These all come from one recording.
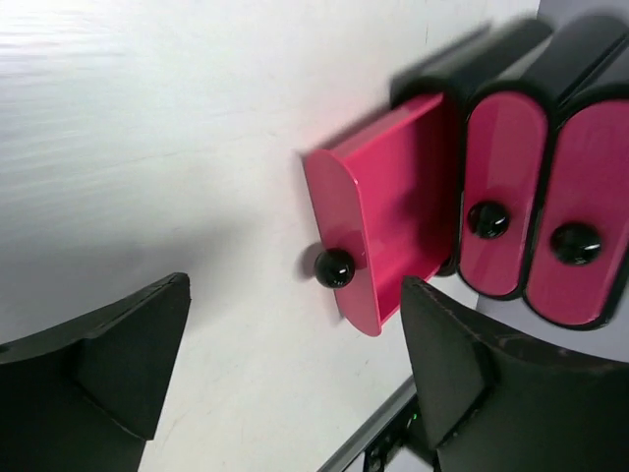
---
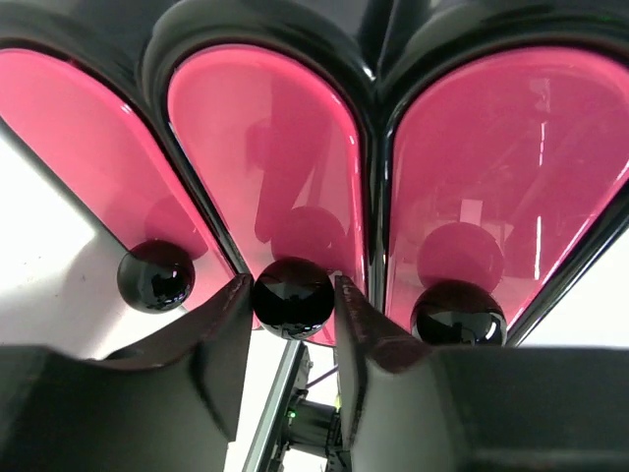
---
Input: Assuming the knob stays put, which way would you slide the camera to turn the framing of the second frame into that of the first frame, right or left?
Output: left
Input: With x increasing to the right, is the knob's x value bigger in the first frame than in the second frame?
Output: yes
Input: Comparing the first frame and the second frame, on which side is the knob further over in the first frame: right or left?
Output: right
